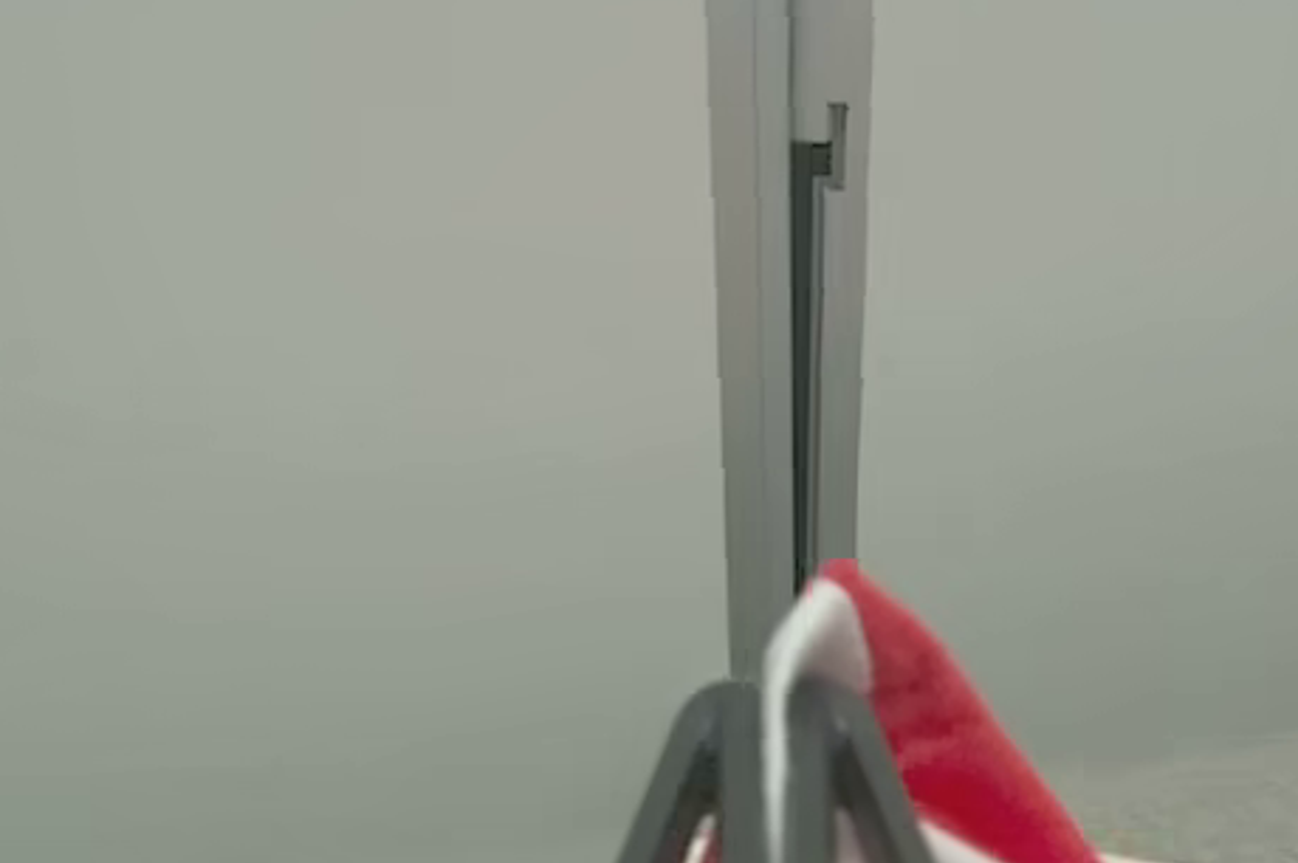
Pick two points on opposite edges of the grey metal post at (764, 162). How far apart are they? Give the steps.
Real size ≈ 6.4 cm
Endpoints: (709, 162), (864, 162)
Apparent size = 864 - 709 = 155 px
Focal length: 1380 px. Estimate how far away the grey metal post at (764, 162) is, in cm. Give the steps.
Depth = focal length · real size / apparent size = 1380 · 6.4 / 155 = 57.0 cm
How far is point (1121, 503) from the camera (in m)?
0.656
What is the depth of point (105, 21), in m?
0.469
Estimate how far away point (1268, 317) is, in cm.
62.5
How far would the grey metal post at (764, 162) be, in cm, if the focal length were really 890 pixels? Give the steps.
Depth = focal length · real size / apparent size = 890 · 6.4 / 155 = 36.7 cm
